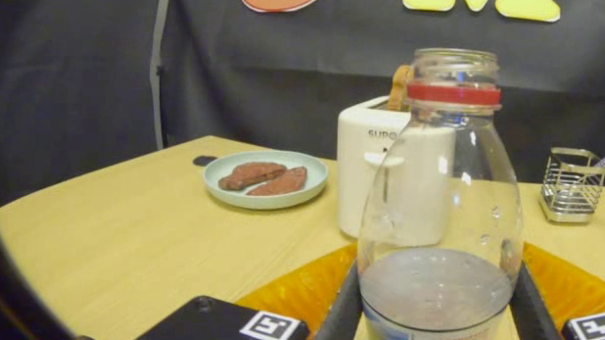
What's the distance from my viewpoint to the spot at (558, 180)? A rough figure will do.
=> Roughly 0.32 m.
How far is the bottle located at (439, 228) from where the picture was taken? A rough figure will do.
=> The camera is 0.09 m from the bottle located at (439, 228).
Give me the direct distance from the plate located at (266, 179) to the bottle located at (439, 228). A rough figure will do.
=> Around 0.45 m.
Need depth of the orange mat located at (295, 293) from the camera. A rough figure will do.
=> Maybe 0.11 m.
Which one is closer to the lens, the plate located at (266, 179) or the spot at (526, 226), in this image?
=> The spot at (526, 226) is closest.
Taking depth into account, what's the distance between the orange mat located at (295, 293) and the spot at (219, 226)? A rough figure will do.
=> 0.30 m
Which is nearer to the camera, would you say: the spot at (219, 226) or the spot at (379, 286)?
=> The nearer one is the spot at (379, 286).
